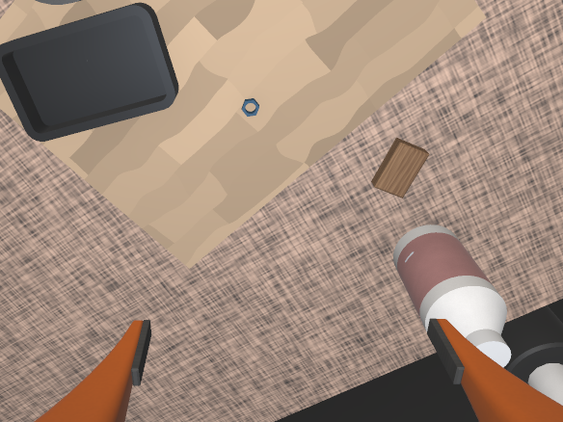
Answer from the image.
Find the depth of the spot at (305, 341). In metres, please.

0.542m

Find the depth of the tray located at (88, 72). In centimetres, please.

40.2cm

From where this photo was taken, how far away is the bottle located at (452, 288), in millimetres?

402mm

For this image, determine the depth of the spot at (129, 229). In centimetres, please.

47.1cm

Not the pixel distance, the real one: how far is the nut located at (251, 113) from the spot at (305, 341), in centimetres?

25.3cm

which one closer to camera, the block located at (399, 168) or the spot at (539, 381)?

the block located at (399, 168)

